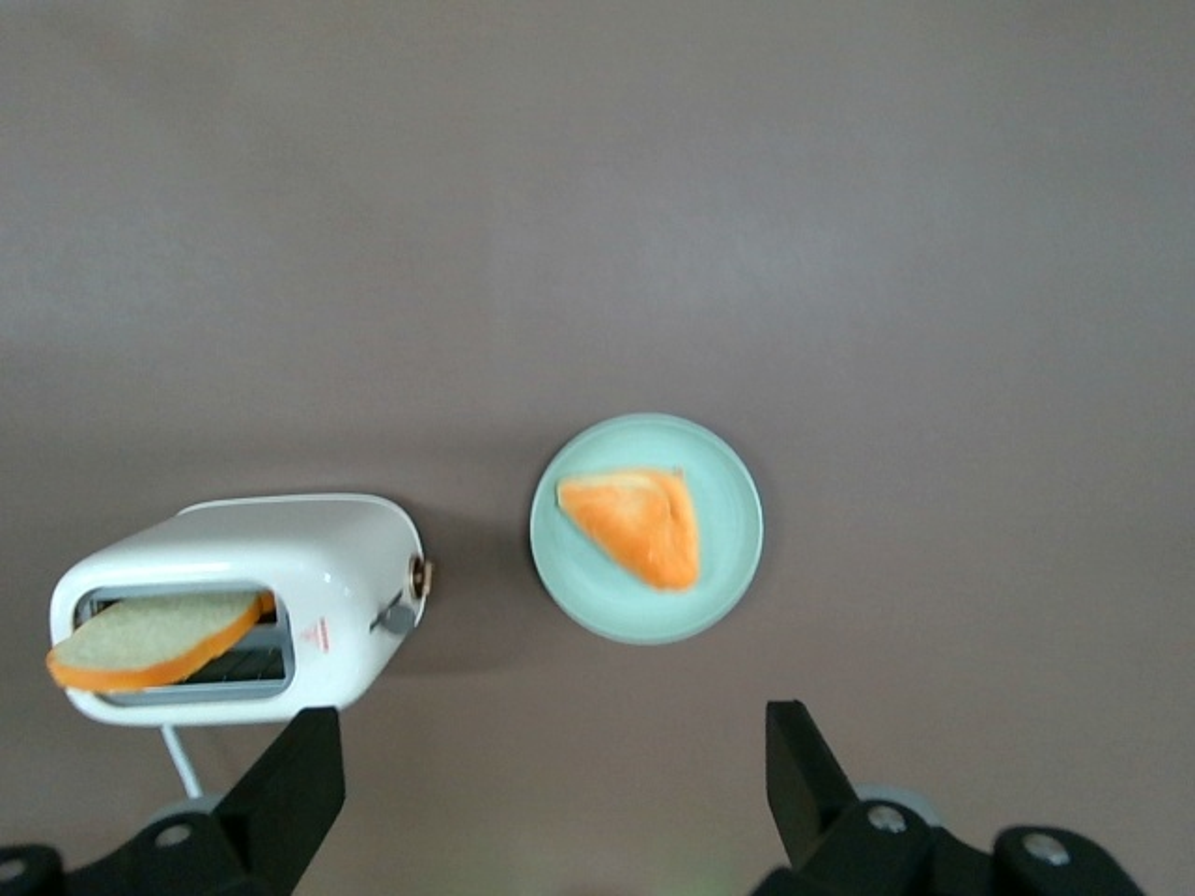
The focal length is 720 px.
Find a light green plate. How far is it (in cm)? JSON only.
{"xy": [604, 598], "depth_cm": 65.7}
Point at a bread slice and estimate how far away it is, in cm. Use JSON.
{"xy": [637, 512], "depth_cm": 61.0}
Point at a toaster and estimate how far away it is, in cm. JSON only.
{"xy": [338, 559], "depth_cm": 50.3}
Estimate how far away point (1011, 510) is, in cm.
64.5
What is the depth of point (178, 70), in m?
0.597
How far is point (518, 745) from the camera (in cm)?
69.0
